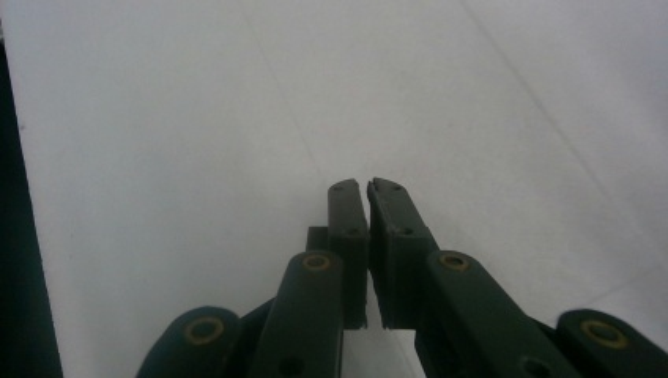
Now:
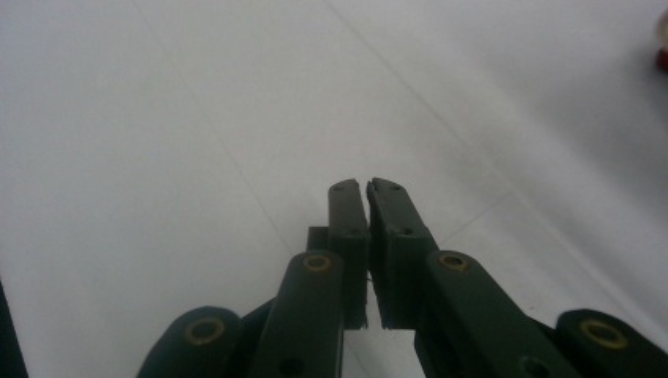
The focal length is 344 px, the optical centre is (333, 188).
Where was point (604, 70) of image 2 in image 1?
out of view
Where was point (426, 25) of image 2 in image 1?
[565, 24]
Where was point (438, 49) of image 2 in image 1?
[578, 57]
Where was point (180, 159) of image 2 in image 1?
[250, 148]
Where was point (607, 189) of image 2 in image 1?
out of view
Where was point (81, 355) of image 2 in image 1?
[121, 361]
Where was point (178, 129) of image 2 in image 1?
[251, 110]
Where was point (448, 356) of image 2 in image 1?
on the gripper
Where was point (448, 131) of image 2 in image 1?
[579, 166]
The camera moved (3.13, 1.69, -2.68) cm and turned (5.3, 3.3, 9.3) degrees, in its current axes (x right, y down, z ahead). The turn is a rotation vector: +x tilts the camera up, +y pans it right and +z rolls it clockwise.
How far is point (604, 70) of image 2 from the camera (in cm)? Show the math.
In image 1: out of view, so can't triangulate
Depth ≈ 17.6 cm
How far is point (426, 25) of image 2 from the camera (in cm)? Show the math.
In image 1: (565, 24)
Lens distortion: small
Corrected for the turn = (565, 24) rotated by (-5.3, -3.3, -9.3) degrees = (504, 35)
Disparity in x = 504 − 426 = 78 px
Pixels from centre = 504 − 333 = 171 px
Depth = (focal length × move right − pixels from centre × move ahead) ÷ disparity = (344 × 3.13 − 171 × (-2.68)) ÷ 78 = (1076.72 − (-458.28)) ÷ 78 = 1535 ÷ 78 = 19.7 cm
